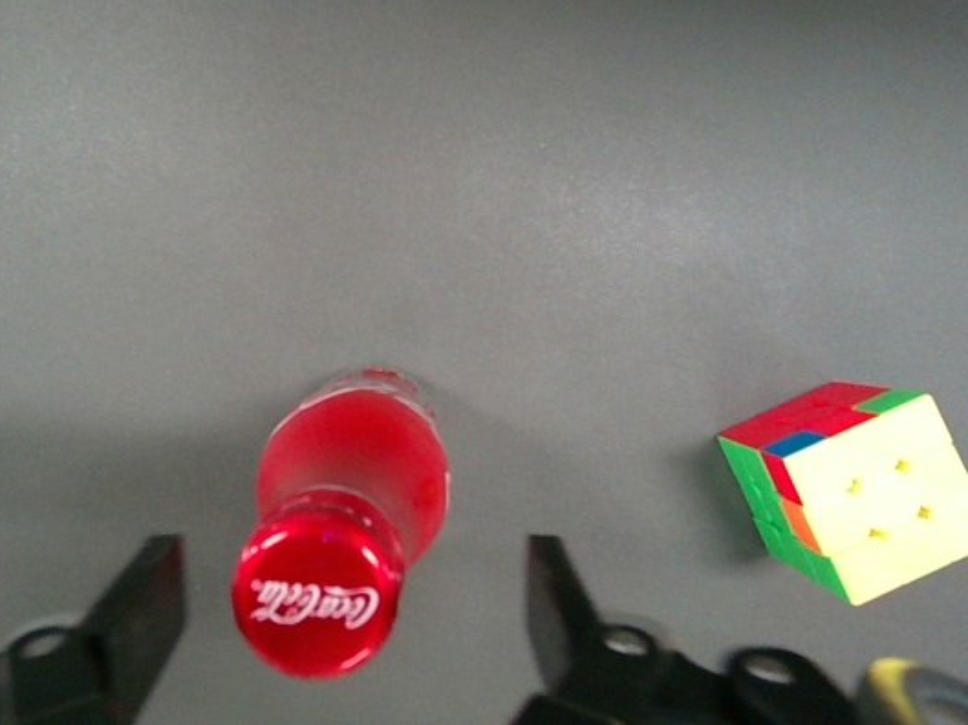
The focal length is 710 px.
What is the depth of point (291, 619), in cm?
11.8
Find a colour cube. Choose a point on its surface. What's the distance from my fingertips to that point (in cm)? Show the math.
Where the fingertips would meet: pixel (346, 558), depth ≈ 15.5 cm
Colour cube: pixel (851, 475), depth ≈ 24.5 cm
Forward = object depth − fingertip depth = 24.5 − 15.5 = 9.0 cm
Right of the fingertips ≈ 17.2 cm
Down from the fingertips ≈ 0.3 cm
Straight-line distance = √(forward² + right² + down²) = √(9.0² + 17.2² + 0.3²) = 19.4 cm
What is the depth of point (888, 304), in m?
0.298
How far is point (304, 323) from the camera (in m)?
0.302
